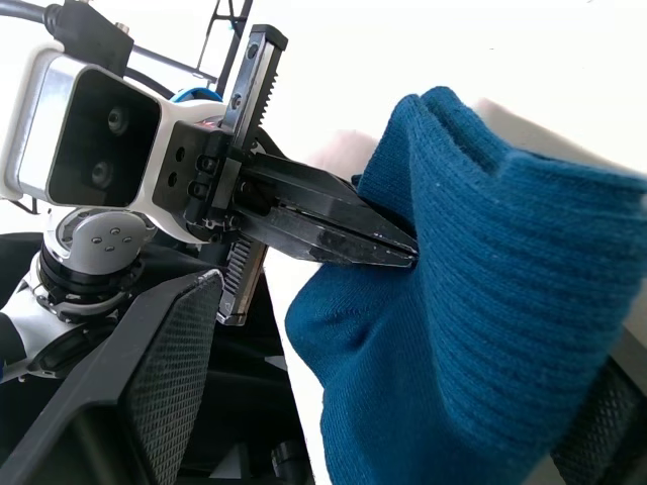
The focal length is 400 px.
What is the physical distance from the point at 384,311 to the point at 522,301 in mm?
58

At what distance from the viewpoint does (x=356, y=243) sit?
4.77 inches

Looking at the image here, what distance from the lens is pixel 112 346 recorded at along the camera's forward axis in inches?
2.54

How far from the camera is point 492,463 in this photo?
0.217ft

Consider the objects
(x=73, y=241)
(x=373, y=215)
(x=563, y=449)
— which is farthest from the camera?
(x=73, y=241)

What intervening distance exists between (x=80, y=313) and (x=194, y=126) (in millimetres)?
191

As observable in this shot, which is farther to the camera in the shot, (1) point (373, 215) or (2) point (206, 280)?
(1) point (373, 215)

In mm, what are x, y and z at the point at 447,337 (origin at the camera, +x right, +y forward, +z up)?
(23, 70, -17)

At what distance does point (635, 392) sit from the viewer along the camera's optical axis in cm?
5.7

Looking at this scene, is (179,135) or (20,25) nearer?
(20,25)

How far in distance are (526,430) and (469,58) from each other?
11.8 centimetres

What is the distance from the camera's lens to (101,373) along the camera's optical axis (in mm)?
60

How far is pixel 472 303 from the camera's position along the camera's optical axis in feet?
0.216

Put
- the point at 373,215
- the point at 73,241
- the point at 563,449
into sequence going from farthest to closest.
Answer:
the point at 73,241, the point at 373,215, the point at 563,449

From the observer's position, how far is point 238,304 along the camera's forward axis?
17.8 centimetres

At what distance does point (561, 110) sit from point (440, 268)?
0.203ft

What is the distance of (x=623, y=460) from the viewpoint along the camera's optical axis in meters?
0.060

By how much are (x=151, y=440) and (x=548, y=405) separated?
65 millimetres

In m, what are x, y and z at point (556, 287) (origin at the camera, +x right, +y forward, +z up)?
(0.035, 0.058, -0.007)

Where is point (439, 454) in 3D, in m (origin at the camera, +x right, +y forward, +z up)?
(0.022, 0.071, -0.038)

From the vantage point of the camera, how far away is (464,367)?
0.067 meters

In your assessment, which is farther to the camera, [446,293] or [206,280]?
[206,280]

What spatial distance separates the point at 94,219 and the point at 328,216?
0.585ft
